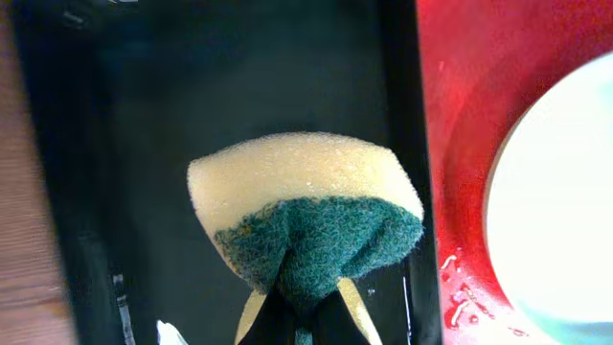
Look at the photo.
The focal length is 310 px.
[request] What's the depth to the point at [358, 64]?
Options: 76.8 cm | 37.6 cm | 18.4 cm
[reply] 18.4 cm
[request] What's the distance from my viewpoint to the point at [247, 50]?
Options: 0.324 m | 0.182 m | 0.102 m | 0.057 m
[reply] 0.182 m
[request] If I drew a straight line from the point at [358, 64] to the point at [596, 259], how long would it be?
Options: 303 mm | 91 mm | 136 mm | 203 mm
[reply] 203 mm
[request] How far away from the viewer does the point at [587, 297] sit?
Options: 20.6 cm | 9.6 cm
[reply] 20.6 cm
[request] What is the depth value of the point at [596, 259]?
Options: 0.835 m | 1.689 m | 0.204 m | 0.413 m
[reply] 0.204 m
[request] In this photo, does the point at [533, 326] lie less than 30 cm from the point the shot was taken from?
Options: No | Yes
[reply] Yes
